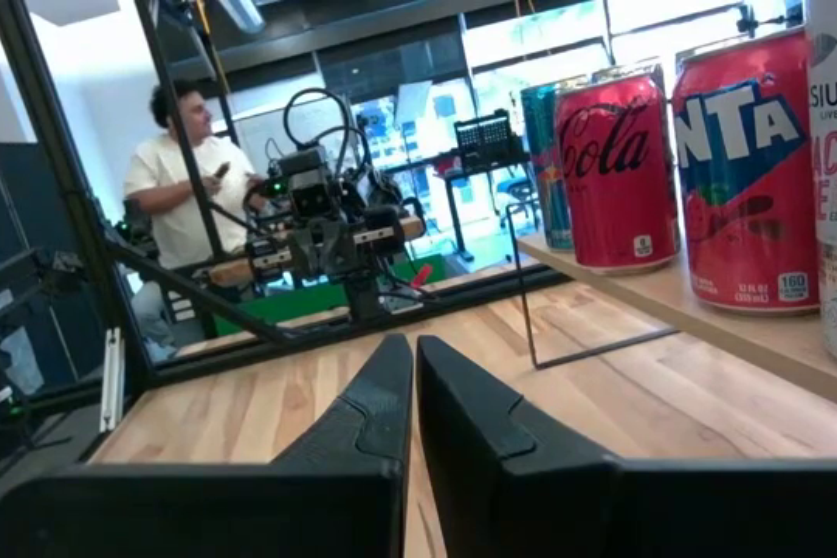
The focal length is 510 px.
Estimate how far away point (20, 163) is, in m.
3.326
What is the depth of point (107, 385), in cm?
69.9
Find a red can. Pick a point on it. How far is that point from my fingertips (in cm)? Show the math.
Where the fingertips would meet: at (424, 363), depth ≈ 10.9 cm
Red can: at (609, 113), depth ≈ 30.0 cm
Forward = object depth − fingertip depth = 30.0 − 10.9 = 19.1 cm
Right of the fingertips ≈ 12.9 cm
Down from the fingertips ≈ -11.6 cm
Straight-line distance = √(forward² + right² + down²) = √(19.1² + 12.9² + (-11.6)²) = 25.8 cm
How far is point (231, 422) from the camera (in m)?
0.598
